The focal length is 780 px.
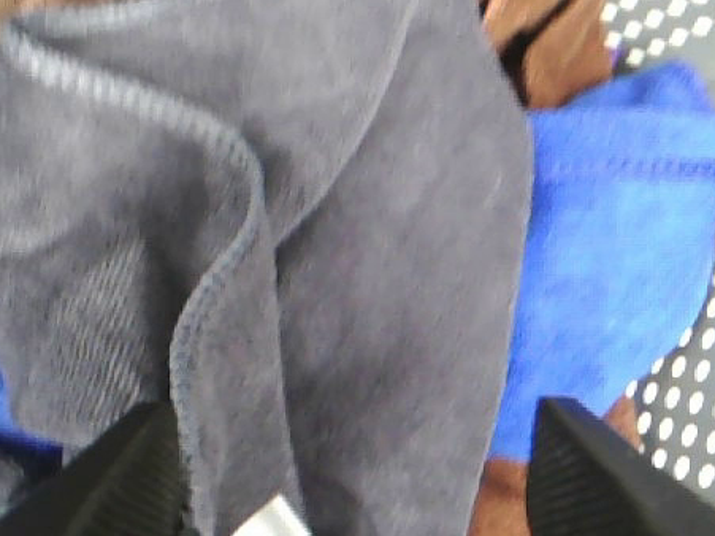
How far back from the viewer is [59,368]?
0.16 m

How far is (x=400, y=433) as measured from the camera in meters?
0.21

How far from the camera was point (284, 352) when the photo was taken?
0.20 m

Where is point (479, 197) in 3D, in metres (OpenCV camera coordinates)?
(0.032, -0.019, 0.207)

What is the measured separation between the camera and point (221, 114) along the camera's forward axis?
0.622 ft

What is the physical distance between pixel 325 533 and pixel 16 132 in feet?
0.38

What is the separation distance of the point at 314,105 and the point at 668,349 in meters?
0.14

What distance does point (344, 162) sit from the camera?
7.59 inches

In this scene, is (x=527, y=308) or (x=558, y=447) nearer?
(x=558, y=447)

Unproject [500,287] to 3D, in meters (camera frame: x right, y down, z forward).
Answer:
(0.038, 0.005, 0.207)

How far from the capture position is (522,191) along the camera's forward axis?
8.26 inches

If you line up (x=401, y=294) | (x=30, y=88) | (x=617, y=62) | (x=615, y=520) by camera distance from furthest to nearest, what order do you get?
(x=617, y=62) > (x=401, y=294) > (x=30, y=88) > (x=615, y=520)

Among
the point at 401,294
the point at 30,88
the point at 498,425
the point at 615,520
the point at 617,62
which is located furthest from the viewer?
the point at 617,62

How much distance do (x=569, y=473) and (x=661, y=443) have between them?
0.539 ft

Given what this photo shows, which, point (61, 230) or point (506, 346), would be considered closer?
point (61, 230)

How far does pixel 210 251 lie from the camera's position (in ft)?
0.55

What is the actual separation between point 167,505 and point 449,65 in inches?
5.59

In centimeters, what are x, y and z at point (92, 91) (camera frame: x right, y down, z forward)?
(-5.7, -3.8, 16.8)

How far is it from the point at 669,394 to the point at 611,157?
8.3 centimetres

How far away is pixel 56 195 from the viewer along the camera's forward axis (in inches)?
6.62

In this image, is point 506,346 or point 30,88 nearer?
point 30,88

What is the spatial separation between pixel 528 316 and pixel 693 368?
0.07 metres

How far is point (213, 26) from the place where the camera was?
0.618 feet
